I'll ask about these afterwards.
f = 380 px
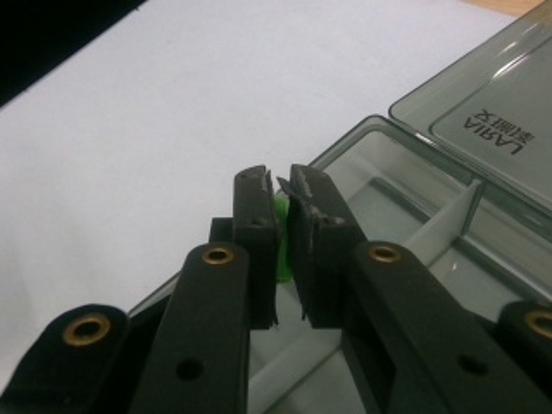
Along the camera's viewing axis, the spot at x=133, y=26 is 326 millimeters out.
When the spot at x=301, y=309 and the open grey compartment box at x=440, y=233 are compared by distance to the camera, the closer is the open grey compartment box at x=440, y=233.
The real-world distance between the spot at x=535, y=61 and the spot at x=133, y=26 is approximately 302 millimeters.
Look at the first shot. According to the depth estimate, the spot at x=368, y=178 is 188 millimeters from the camera.
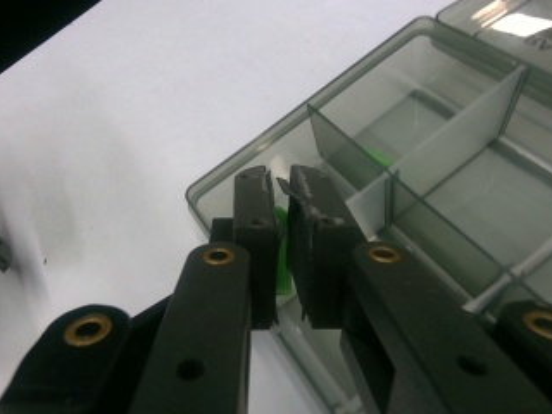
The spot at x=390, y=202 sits 150 millimeters from the camera.
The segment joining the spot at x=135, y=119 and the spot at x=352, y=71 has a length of 153 millimeters.
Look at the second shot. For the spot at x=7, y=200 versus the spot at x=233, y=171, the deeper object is the spot at x=7, y=200.
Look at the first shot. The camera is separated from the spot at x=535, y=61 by 201 millimeters.
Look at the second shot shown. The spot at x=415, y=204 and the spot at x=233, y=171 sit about 72 millimeters from each other.
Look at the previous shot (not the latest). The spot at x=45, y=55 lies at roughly 357 millimeters from the camera.
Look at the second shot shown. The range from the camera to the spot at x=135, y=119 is 248 millimeters.
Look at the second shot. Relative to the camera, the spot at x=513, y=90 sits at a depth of 146 millimeters.
